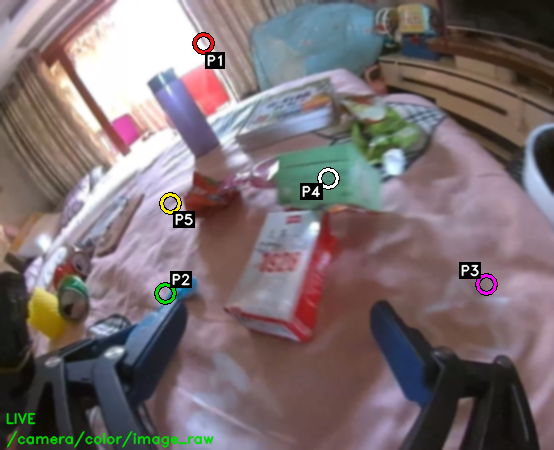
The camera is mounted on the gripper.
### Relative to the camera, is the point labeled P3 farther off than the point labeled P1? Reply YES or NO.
NO

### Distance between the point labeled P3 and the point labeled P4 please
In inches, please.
~4.6 inches

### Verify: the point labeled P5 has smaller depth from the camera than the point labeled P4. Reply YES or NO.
NO

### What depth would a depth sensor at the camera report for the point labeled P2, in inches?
~8.9 inches

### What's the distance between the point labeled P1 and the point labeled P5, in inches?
~89.5 inches

